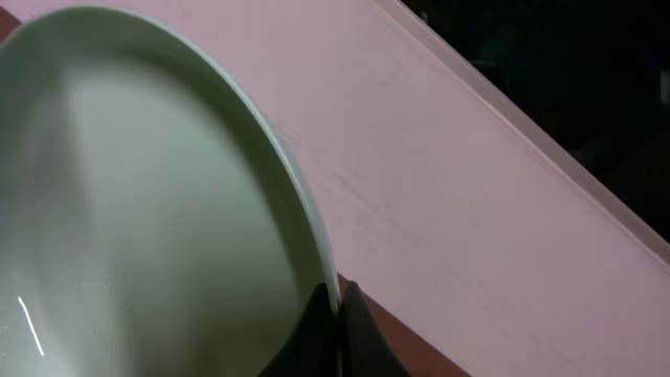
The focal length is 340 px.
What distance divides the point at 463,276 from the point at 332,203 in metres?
0.238

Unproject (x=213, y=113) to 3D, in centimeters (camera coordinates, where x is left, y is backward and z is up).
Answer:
(4.5, -12.9, 2.8)

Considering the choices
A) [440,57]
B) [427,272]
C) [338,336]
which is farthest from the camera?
[427,272]

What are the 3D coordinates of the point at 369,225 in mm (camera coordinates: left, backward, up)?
(-58, -531, -60)

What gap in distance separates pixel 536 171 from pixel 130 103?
48.4 cm

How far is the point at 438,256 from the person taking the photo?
1.735 feet

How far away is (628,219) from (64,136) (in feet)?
2.109

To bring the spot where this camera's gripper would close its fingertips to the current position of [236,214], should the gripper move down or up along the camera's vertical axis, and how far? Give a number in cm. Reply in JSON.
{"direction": "up", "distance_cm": 2.5}

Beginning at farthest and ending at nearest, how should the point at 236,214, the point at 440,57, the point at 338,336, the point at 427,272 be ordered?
the point at 427,272 > the point at 440,57 > the point at 236,214 > the point at 338,336

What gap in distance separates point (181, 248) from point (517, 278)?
0.529 meters

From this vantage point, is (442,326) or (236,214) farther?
(442,326)

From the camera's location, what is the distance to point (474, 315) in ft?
1.834

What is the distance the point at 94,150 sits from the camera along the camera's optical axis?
141 millimetres

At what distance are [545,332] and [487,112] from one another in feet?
1.233

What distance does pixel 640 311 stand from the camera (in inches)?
19.65

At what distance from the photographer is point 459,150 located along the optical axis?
18.30 inches

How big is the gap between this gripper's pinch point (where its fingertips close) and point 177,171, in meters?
0.082

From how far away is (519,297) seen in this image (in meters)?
0.530

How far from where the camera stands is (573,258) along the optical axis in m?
0.491

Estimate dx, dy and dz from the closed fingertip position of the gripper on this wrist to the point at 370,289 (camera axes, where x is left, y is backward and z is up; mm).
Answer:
(-65, -486, -140)

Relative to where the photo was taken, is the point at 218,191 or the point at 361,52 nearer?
the point at 218,191

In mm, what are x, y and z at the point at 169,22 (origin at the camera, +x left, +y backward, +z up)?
(226, -468, 228)

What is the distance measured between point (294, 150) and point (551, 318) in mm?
482

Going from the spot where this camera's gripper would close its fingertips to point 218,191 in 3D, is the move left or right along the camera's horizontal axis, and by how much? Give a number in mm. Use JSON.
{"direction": "left", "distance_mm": 43}

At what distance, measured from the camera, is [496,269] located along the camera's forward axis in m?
0.520

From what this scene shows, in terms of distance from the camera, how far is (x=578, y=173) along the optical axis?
48.3 centimetres
